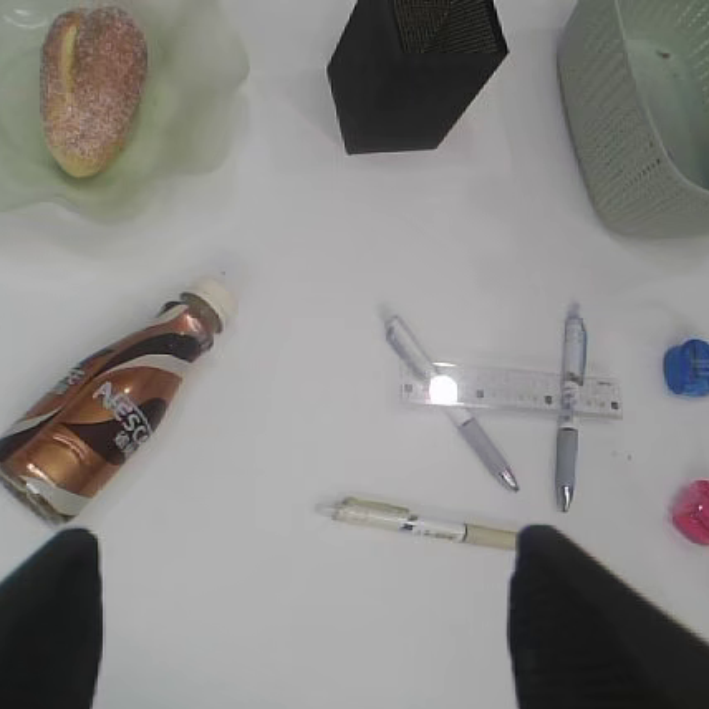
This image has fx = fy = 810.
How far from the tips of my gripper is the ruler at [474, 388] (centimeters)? 44 cm
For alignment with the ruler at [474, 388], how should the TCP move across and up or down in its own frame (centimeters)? 12 cm right, then 13 cm down
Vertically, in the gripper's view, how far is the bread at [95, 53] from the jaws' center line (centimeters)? 7 cm up
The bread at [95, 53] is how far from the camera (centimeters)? 48 cm
